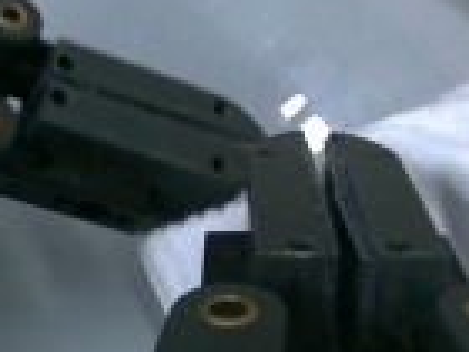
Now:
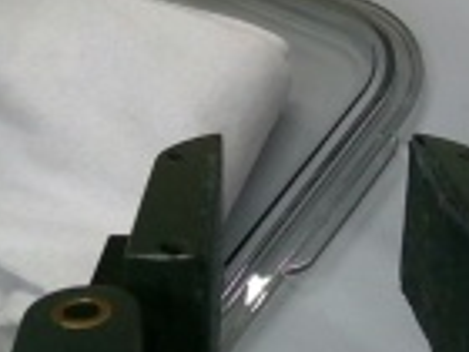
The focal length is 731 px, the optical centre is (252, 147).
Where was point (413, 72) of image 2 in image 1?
out of view
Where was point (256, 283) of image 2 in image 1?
out of view
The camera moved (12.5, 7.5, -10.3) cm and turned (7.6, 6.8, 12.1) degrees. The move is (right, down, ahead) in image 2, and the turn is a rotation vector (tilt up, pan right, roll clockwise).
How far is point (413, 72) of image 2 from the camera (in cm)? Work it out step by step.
In image 1: out of view, so can't triangulate
Estimated depth ≈ 18.5 cm
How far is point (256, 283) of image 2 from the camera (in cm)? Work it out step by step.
In image 1: out of view, so can't triangulate
Estimated depth ≈ 15.9 cm
